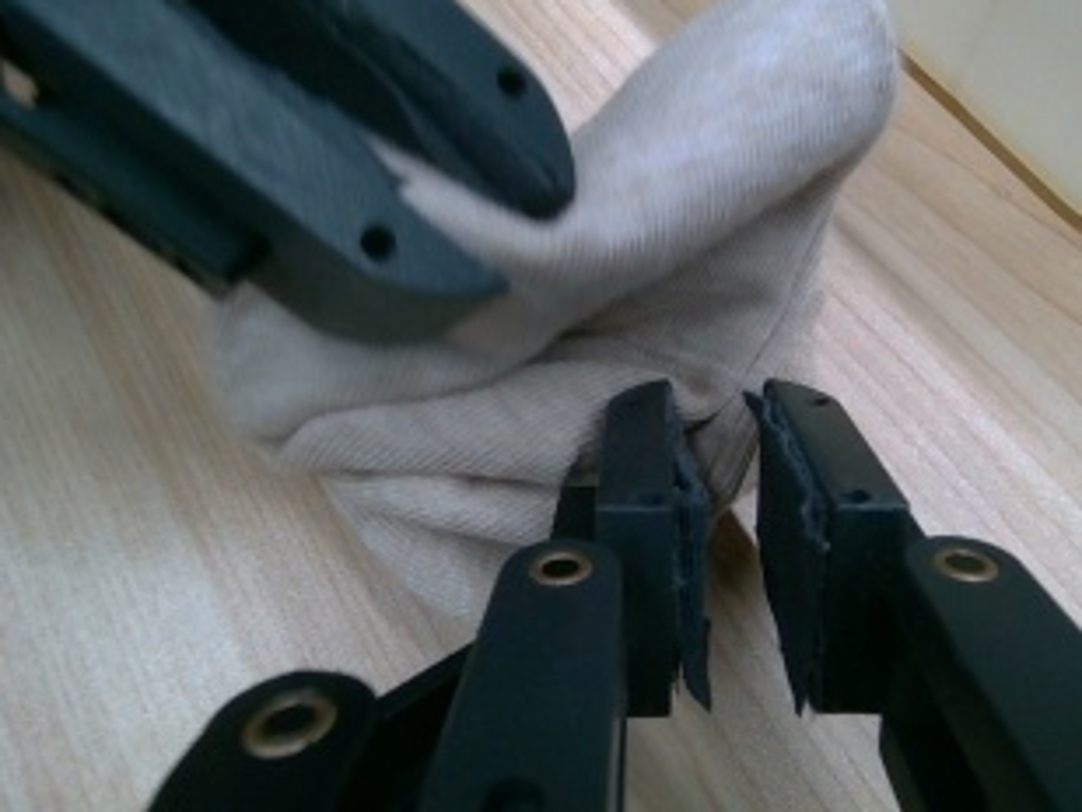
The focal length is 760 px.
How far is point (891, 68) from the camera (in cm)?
7.5
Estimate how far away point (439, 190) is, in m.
0.070
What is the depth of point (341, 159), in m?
0.061
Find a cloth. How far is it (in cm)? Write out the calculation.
Pixel: (442, 428)
Edges: (285, 464), (839, 187)
Span in the image = √((839 − 285)² + (464 − 187)²) = 619 px
True span ≈ 6.7 cm
Distance from the camera = focal length × true span ÷ span in the image = 760 × 6.7 ÷ 619 = 8.2 cm
